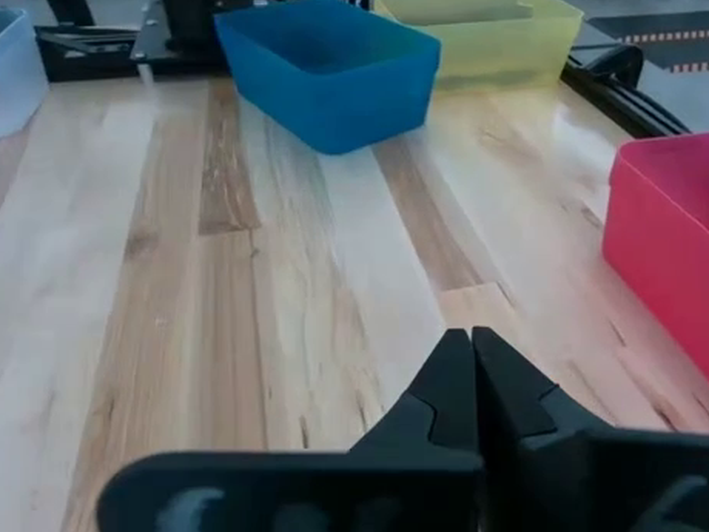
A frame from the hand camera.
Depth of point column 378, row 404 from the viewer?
0.232m.
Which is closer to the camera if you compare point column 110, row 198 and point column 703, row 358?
Point column 703, row 358.
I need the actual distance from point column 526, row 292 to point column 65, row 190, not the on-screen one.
0.327m.
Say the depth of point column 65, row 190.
0.379m.
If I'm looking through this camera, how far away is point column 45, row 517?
0.204m.
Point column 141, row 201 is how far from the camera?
0.366m.
